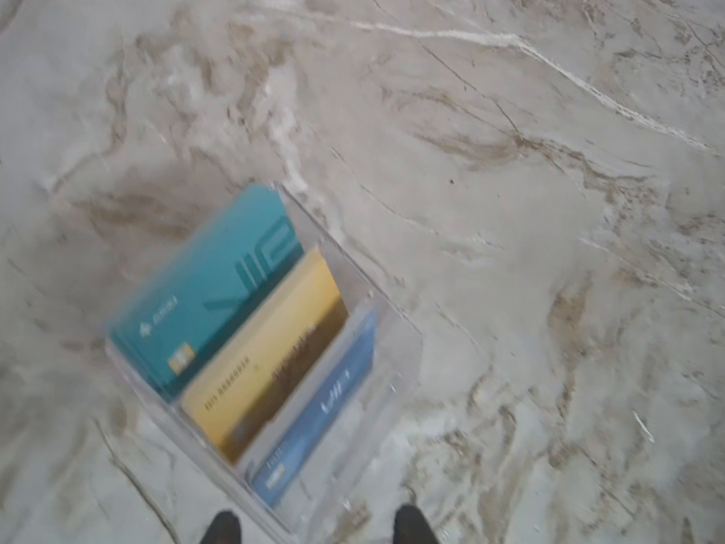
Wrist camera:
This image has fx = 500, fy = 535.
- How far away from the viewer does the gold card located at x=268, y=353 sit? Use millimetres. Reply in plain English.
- Relative to the camera, the gold card located at x=268, y=353 sits at a depth of 209 millimetres.
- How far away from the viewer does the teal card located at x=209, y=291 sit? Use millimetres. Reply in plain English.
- Relative to the camera, the teal card located at x=209, y=291 sits at a depth of 201 millimetres.
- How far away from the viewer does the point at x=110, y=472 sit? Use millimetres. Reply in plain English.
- Relative to the camera, the point at x=110, y=472 sits at a depth of 221 millimetres.
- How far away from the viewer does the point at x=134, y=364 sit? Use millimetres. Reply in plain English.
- Relative to the camera, the point at x=134, y=364 sits at a depth of 183 millimetres.
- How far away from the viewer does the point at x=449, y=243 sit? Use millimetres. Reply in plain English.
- Relative to the camera, the point at x=449, y=243 sits at a depth of 326 millimetres.
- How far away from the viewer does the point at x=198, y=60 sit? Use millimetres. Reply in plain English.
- Relative to the camera, the point at x=198, y=60 sits at a depth of 320 millimetres.
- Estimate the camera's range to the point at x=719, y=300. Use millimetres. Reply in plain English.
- Relative to the camera, the point at x=719, y=300 sits at a depth of 376 millimetres.
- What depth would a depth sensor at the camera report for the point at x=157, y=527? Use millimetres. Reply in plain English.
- Along the camera's viewing axis, the point at x=157, y=527 is 220 millimetres out.
